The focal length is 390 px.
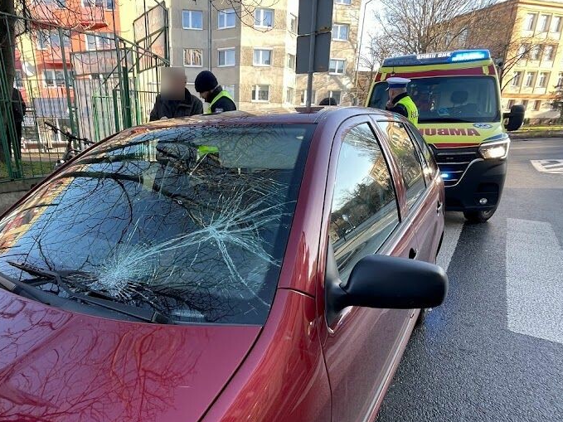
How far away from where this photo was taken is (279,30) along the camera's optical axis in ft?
98.6

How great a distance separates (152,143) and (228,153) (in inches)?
17.0

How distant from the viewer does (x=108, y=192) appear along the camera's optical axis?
1661 millimetres

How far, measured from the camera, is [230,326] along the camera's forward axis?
1043 millimetres

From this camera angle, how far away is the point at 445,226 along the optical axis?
629 centimetres

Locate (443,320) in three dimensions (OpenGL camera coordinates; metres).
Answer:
(1.29, -0.91, -3.32)

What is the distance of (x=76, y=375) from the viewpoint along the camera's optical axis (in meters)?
0.86

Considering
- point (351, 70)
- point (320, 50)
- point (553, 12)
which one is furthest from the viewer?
point (553, 12)

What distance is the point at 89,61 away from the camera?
23.3 ft

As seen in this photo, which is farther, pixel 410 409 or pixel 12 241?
pixel 410 409

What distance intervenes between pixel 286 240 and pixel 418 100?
21.5ft

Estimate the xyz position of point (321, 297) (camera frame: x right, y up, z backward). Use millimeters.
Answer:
(119, -273, -1230)

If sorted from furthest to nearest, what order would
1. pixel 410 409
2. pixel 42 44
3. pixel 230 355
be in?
pixel 42 44
pixel 410 409
pixel 230 355

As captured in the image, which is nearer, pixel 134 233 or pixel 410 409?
pixel 134 233

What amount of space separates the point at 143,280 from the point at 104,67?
745 cm

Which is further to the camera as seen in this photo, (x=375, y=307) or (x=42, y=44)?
(x=42, y=44)

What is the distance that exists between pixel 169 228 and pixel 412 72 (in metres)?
6.83

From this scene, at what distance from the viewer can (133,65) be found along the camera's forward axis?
24.7 ft

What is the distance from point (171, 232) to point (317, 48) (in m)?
4.94

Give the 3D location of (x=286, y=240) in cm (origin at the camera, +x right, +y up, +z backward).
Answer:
(1, -10, -128)

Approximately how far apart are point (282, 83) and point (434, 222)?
2861cm

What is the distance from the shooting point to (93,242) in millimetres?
1430

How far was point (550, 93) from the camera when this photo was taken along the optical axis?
167ft
